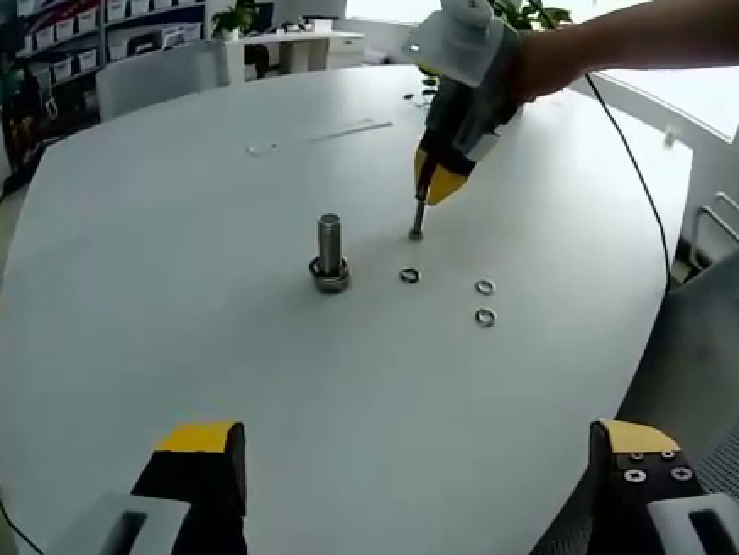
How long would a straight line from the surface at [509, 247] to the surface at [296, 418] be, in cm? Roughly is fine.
About 29 cm.
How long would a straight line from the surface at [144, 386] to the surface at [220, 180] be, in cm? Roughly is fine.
About 33 cm.
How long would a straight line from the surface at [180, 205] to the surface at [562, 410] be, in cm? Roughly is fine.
About 48 cm.
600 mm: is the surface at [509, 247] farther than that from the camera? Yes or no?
No
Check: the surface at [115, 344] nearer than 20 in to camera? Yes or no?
Yes
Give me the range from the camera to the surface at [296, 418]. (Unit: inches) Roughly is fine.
Approximately 9 in.
